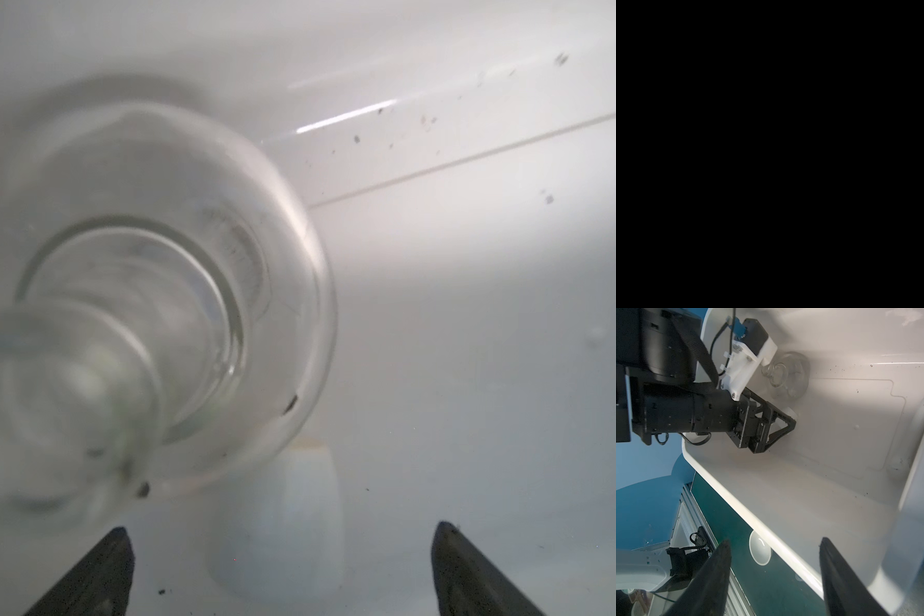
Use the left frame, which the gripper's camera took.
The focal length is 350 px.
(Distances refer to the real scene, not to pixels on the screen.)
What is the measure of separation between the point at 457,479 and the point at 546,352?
0.056 meters

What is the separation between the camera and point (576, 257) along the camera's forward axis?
12.8 centimetres

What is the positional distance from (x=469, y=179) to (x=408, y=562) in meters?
0.141

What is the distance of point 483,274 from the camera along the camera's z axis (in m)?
0.125

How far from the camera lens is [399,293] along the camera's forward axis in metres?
0.122

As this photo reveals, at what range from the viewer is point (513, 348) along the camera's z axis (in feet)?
0.432

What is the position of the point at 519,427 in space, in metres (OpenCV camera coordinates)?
(0.081, 0.043, 0.138)

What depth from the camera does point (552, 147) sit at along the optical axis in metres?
0.120

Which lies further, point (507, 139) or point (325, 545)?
point (325, 545)

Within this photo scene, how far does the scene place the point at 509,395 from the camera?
0.135m

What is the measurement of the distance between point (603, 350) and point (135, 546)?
193 millimetres

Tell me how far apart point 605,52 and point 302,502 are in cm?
16.6

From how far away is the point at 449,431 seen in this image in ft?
0.441

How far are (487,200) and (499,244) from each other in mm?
14

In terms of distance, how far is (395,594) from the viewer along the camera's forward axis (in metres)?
0.148

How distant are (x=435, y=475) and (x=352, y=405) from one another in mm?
45

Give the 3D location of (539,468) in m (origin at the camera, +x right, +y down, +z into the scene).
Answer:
(0.092, 0.061, 0.143)

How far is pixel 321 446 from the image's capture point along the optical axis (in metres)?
0.128

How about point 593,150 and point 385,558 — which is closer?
point 593,150

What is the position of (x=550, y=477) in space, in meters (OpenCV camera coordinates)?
(0.097, 0.065, 0.144)
